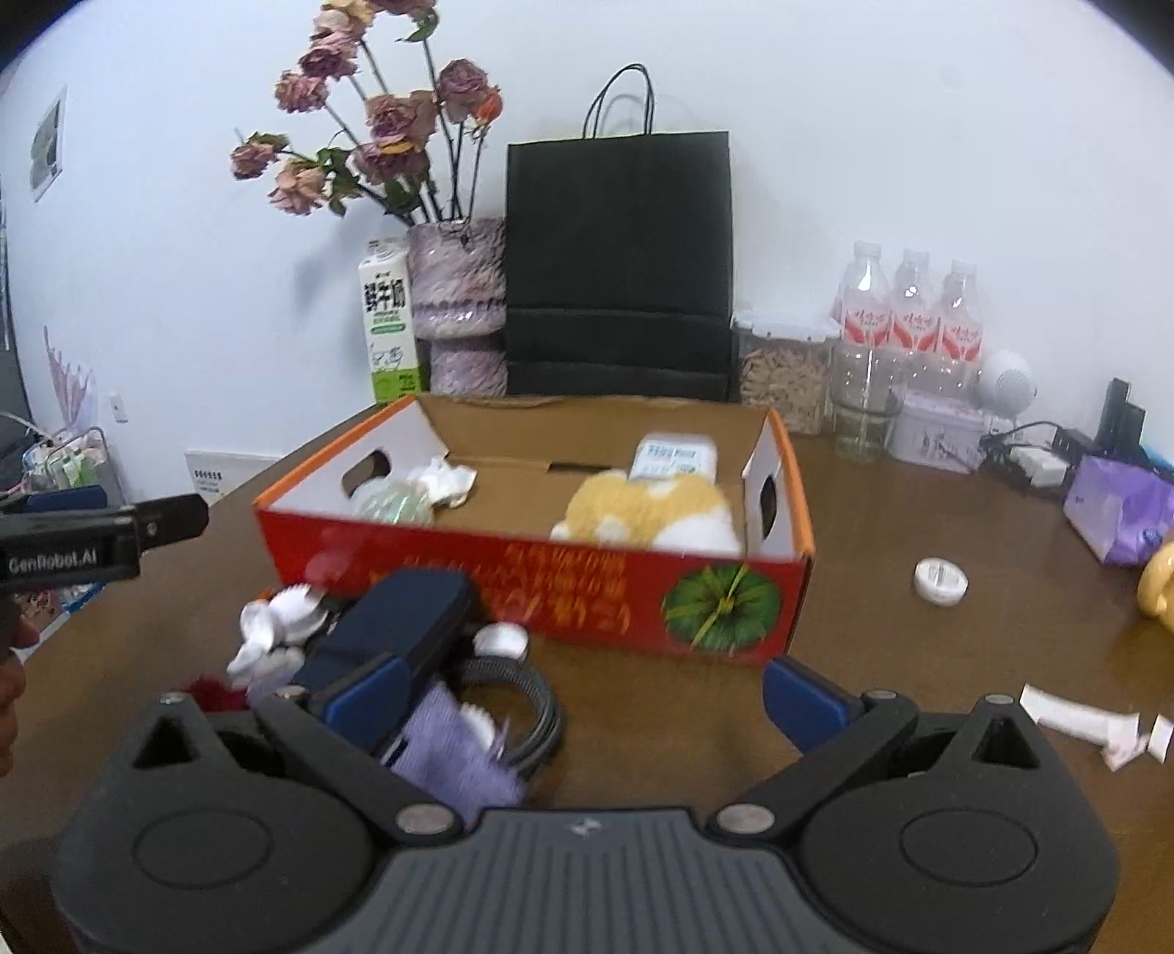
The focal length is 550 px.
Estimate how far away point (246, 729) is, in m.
0.074
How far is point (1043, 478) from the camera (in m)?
0.449
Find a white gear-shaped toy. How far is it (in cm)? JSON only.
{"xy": [283, 624], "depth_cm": 29.0}
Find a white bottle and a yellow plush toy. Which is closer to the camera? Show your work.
White bottle: pixel (676, 456), depth ≈ 40.4 cm
Yellow plush toy: pixel (654, 511), depth ≈ 32.2 cm
Depths: 32.2 < 40.4
Closer: yellow plush toy
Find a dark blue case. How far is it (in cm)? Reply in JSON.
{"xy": [397, 628], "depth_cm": 23.1}
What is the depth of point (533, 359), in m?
0.605
